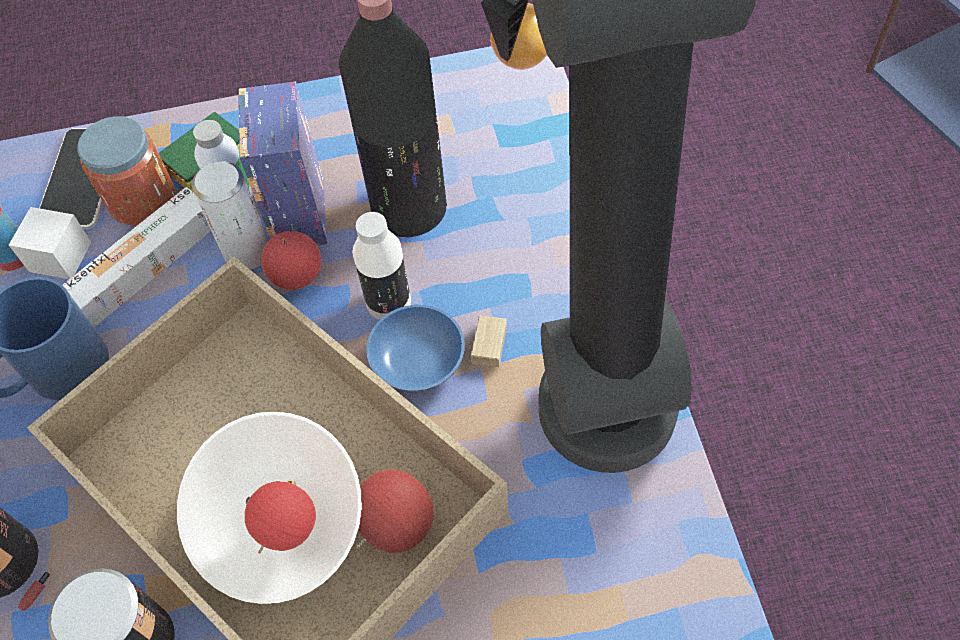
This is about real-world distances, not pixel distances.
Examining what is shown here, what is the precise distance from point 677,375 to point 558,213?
1.053 feet

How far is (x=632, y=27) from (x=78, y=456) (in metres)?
0.73

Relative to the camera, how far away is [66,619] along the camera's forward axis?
2.722 ft

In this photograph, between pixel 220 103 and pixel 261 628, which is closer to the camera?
pixel 261 628

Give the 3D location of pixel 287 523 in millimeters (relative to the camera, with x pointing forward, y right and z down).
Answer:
(870, -166, 176)

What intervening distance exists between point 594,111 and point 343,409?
0.48 metres

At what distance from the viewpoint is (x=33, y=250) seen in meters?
1.10

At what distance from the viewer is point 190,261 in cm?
114.4

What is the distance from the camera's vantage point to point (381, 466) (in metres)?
1.00

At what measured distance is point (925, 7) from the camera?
2.32 m

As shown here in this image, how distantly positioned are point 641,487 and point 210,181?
1.742ft

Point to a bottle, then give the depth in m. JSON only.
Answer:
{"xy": [394, 119], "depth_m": 0.981}

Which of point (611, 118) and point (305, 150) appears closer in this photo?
point (611, 118)

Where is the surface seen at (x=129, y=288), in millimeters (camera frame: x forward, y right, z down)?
(1112, -386, -35)

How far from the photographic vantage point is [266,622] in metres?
0.93

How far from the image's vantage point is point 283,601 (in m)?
0.89

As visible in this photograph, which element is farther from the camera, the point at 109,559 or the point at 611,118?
the point at 109,559

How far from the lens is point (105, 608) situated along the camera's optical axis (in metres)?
0.83

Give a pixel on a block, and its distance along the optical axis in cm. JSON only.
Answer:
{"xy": [488, 341], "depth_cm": 105.3}
